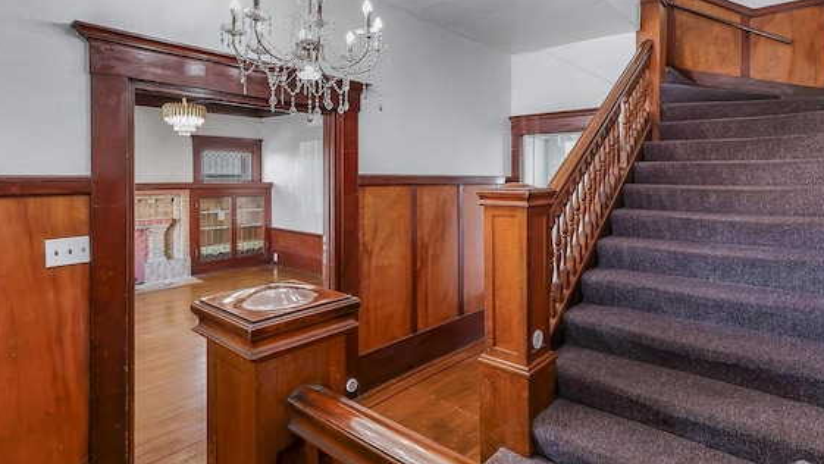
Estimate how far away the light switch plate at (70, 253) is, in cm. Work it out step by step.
Opposite edges: (44, 254), (90, 249)
Actual size: about 19.3 cm
Size in pixels = sqrt((90 - 44)^2 + (254 - 249)^2) = 46 px
Focal length: about 450 px
Distance from the camera = focal length * actual size / size in pixels = 450 * 19.3 / 46 = 188.8 cm
